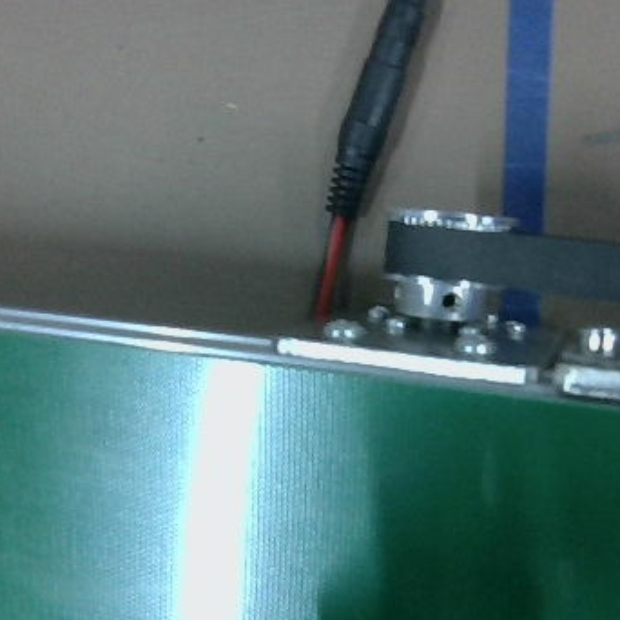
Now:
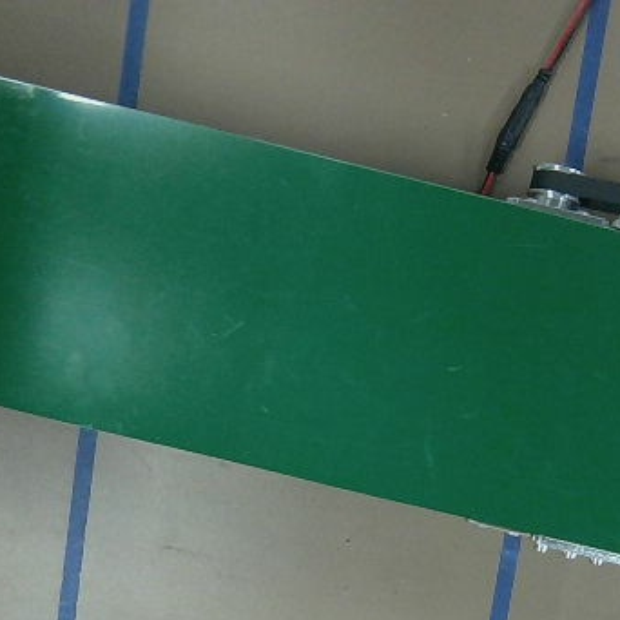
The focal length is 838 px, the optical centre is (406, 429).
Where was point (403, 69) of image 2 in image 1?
[134, 30]
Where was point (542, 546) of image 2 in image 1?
out of view
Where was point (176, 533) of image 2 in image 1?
out of view
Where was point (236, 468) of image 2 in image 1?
out of view
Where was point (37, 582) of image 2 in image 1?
out of view
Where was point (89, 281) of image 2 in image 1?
out of view
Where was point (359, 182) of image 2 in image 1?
out of view
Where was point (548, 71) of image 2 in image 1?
out of view
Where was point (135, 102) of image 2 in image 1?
out of view
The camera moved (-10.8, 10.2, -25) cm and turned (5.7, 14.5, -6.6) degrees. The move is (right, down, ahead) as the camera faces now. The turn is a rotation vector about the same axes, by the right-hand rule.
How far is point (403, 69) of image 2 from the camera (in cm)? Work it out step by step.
Same point in image 1: (134, 30)
Lens distortion: small
Without the rotation = (134, 30) rotated by (-5.7, -14.5, 6.6) degrees = (-58, 47)
Disparity in x = -58 − 403 = -461 px
Pixels from centre = -58 − 406 = -464 px
Depth = (focal length × move right − pixels from centre × move ahead) ÷ disparity = (838 × (-10.8) − (-464) × (-25)) ÷ (-461) = (-9050.4 − 11600) ÷ (-461) = -20650.4 ÷ (-461) = 44.8 cm
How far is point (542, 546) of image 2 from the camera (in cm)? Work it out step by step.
Same point in image 1: out of view, so can't triangulate
Depth ≈ 41.6 cm
